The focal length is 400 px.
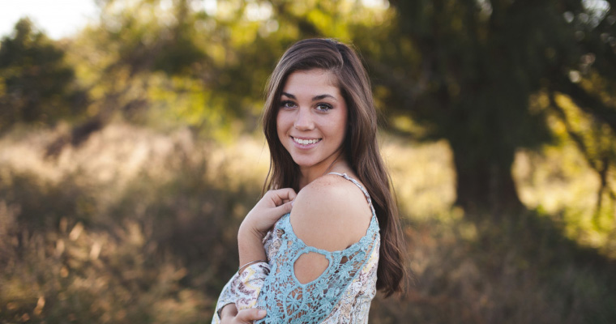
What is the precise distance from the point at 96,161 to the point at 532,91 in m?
6.69

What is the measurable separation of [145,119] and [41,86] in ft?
36.0

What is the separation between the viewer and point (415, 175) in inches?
422

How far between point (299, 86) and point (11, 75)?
479 centimetres

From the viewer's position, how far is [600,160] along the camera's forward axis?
15.8 ft

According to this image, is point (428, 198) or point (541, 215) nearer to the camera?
point (541, 215)

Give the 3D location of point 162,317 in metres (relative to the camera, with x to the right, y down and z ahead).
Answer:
(-1.26, 1.35, 3.42)

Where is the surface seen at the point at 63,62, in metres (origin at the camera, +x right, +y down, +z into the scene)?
(-3.68, -1.50, 5.96)

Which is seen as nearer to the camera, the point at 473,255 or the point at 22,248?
the point at 22,248

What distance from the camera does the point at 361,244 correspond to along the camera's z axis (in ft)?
4.46

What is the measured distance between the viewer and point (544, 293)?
155 inches

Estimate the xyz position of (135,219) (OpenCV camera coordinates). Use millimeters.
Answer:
(-2286, 758, 5246)

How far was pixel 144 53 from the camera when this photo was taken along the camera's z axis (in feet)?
22.0

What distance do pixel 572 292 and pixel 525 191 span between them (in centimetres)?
669

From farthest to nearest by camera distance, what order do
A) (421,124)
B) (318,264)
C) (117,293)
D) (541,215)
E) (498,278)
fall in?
(421,124), (541,215), (498,278), (117,293), (318,264)

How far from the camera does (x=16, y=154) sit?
5.89 metres

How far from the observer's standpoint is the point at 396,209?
1.80 m

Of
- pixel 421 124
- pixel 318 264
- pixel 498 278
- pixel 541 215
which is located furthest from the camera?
pixel 421 124

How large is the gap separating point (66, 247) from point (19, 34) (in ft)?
8.85

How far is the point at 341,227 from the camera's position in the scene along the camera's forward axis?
1.28 meters

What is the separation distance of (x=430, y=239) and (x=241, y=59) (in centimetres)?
430

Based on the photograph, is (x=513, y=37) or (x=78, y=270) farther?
(x=513, y=37)

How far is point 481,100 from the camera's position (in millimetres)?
5465
